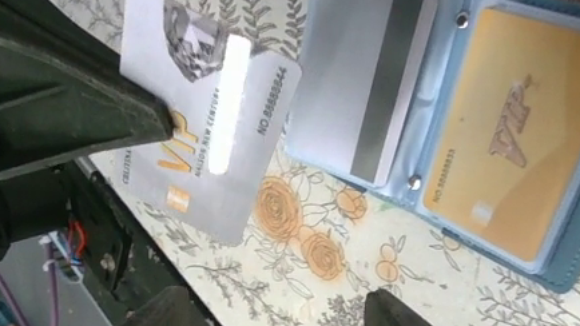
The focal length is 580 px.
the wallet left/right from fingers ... Right 0.080 m.
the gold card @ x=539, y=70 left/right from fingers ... Right 0.094 m.
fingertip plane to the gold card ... 0.094 m.
